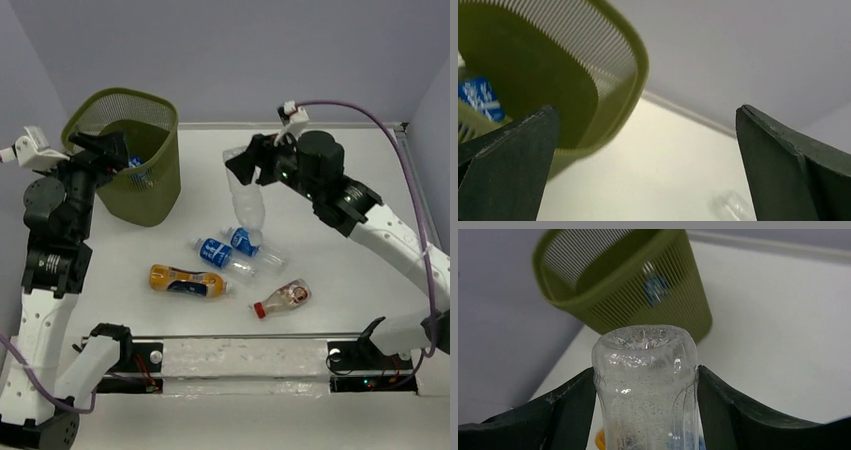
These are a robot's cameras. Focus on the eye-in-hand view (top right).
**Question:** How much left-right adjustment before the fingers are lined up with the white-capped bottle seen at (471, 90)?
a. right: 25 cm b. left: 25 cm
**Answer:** b

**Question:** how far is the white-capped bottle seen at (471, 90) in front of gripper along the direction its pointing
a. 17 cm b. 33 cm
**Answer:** a

